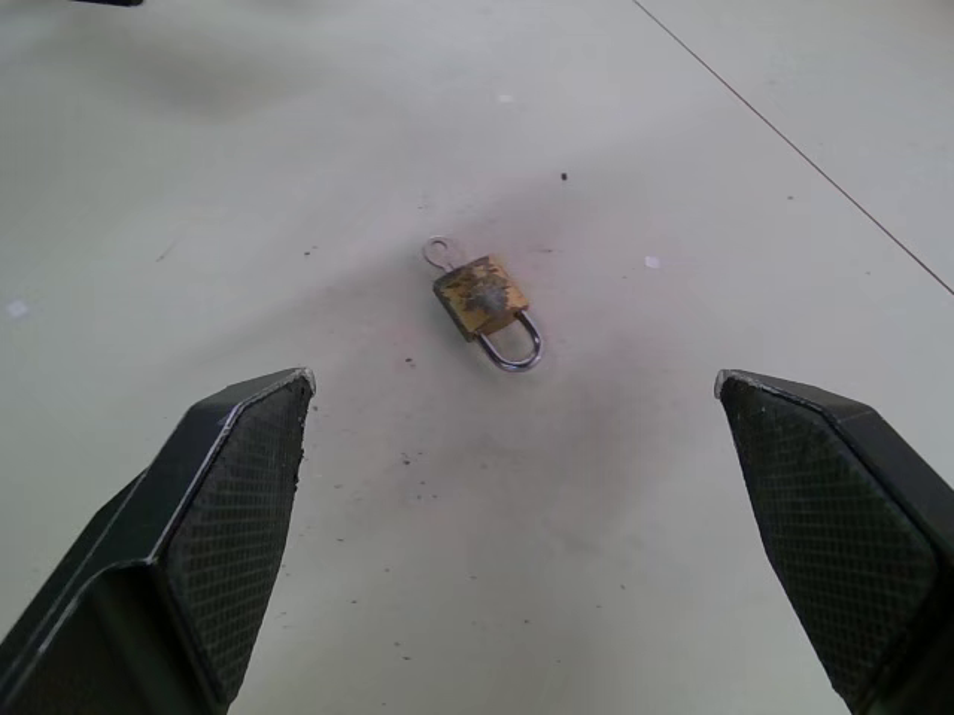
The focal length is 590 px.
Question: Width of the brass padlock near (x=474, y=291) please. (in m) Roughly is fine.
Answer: 0.02 m.

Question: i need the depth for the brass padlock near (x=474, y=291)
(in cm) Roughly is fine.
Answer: 18 cm.

